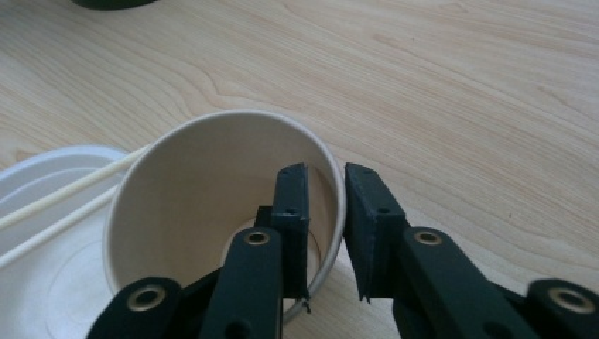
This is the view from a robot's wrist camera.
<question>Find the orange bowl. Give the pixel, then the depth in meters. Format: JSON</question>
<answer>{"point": null, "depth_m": null}</answer>
<question>I want to know how far the point at [78, 165] is from the camera. Give it in meters. Round it. Format: JSON</question>
<answer>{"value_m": 0.17}</answer>
<question>The point at [455, 151] or the point at [427, 54], farther from camera? Format: JSON</question>
<answer>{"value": "point at [427, 54]"}</answer>
